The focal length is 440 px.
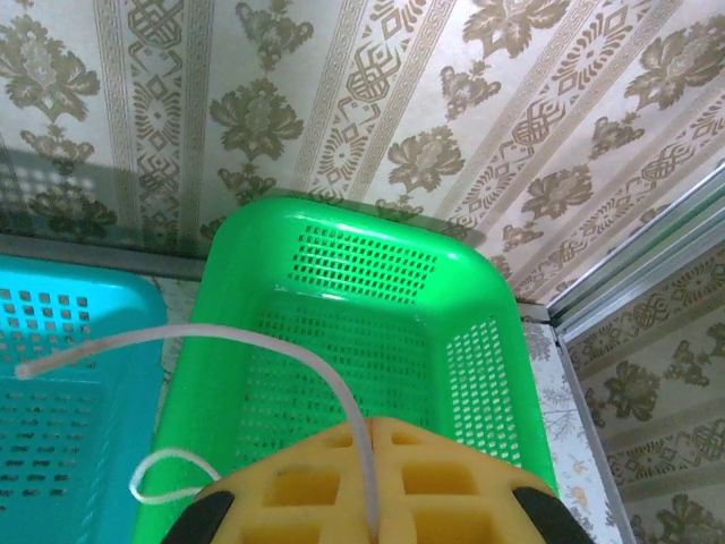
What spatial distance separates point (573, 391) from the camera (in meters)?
0.52

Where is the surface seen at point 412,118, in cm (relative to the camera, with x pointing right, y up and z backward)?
(3.6, 11.8, -34.1)

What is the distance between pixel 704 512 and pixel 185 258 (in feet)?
1.82

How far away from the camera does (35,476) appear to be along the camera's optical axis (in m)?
0.29

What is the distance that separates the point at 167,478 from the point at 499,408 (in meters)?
0.25

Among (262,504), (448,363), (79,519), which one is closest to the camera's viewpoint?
(262,504)

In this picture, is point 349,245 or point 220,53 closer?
point 220,53

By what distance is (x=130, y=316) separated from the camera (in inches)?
11.18

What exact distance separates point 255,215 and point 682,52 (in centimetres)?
33.7

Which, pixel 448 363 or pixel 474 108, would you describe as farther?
pixel 448 363

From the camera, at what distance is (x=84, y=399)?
0.32 metres

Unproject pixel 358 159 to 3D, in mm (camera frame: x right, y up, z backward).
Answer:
(-6, 94, -370)

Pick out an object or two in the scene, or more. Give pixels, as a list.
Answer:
- pale white cable (261, 338)

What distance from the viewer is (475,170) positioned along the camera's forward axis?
38.9cm

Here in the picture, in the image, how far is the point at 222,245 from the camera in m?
0.34

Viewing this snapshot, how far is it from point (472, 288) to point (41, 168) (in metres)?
0.38

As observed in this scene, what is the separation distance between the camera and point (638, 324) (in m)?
0.50

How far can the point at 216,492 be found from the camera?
0.06 metres
